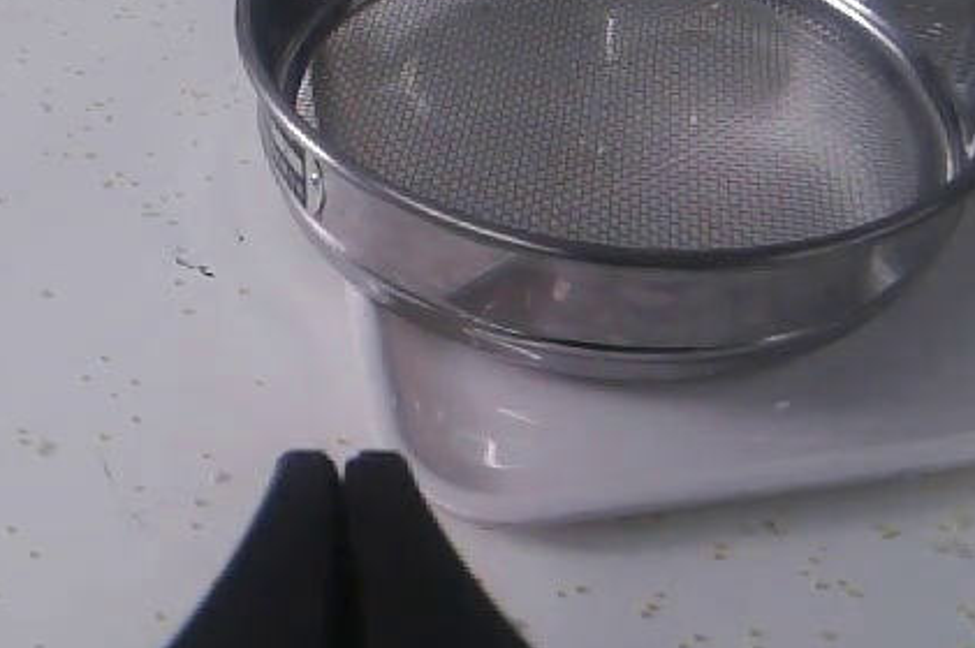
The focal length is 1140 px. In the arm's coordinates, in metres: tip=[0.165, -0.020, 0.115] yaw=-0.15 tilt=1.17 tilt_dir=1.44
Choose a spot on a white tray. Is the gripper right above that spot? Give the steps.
White tray: pixel (952, 380)
Going straight down, the gripper lands: below the picture
Offset right in the picture ≈ 0.149 m
Offset up in the picture ≈ 0.116 m
Picture right, in the arm's axes = (cos(yaw), sin(yaw)) = (cos(-0.15), sin(-0.15)) = (0.989, -0.149)
Picture up, in the arm's axes = (-sin(yaw), cos(yaw)) = (0.149, 0.989)
Move = offset right · picture right + offset up · picture up = 0.149 · (0.989, -0.149) + 0.116 · (0.149, 0.989) = (0.165, 0.093) m
Goal = tip + move = (0.165, -0.020) + (0.165, 0.093) = (0.330, 0.073) m
Distance to move = √(0.165² + 0.093²) = 0.189 m
Lined up (within 0.02 m)? 0.189 ≥ 0.02, so no
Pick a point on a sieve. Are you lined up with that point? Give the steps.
Sieve: pixel (633, 98)
Going straight down, the gripper lands: below the picture
Offset right in the picture ≈ 0.090 m
Offset up in the picture ≈ 0.217 m
Picture right, in the arm's axes = (cos(yaw), sin(yaw)) = (cos(-0.15), sin(-0.15)) = (0.989, -0.149)
Picture up, in the arm's axes = (-sin(yaw), cos(yaw)) = (0.149, 0.989)
Move = offset right · picture right + offset up · picture up = 0.090 · (0.989, -0.149) + 0.217 · (0.149, 0.989) = (0.121, 0.201) m
Goal = tip + move = (0.165, -0.020) + (0.121, 0.201) = (0.286, 0.181) m
Distance to move = √(0.121² + 0.201²) = 0.235 m
Lined up (within 0.02 m)? 0.235 ≥ 0.02, so no
